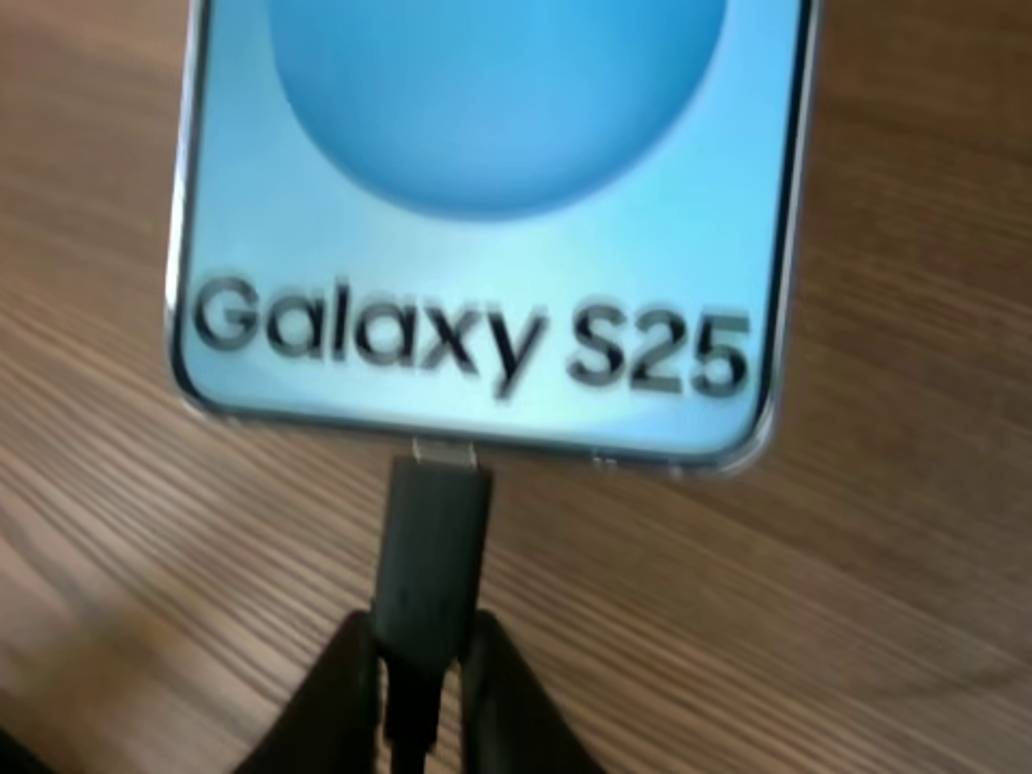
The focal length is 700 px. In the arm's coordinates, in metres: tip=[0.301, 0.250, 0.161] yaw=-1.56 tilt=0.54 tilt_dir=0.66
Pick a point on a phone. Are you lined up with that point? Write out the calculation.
Phone: at (486, 175)
Going straight down, the gripper lands at: (419, 640)
Gap right in the image ~ 0.012 m
Gap up in the image ~ 0.058 m
Image right, in the arm's axes = (cos(yaw), sin(yaw)) = (cos(-1.56), sin(-1.56)) = (0.011, -1.000)
Image up, in the arm's axes = (-sin(yaw), cos(yaw)) = (1.000, 0.011)
Move = gap right * image right + gap up * image up = 0.012 * (0.011, -1.000) + 0.058 * (1.000, 0.011) = (0.058, -0.011) m
Target = tip + move = (0.301, 0.250) + (0.058, -0.011) = (0.359, 0.239) m
Length of the move = sqrt(0.058**2 + (-0.011)**2) = 0.059 m
Lined up (within 0.02 m)? 0.059 >= 0.02, so no
